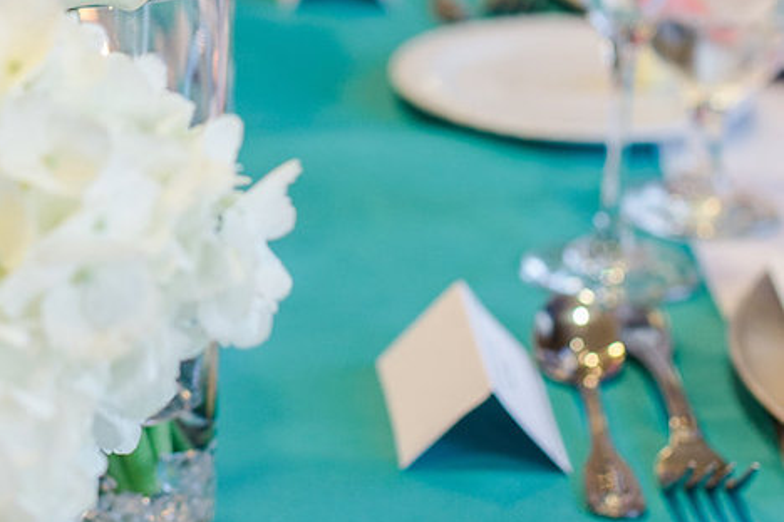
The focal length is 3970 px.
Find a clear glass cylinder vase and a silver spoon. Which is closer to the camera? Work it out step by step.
Clear glass cylinder vase: at (181, 437), depth ~ 127.2 cm
Silver spoon: at (585, 367), depth ~ 142.4 cm
Depths: 127.2 < 142.4
Closer: clear glass cylinder vase
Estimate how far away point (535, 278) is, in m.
1.499
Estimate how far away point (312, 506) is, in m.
1.338
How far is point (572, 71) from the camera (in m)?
1.699
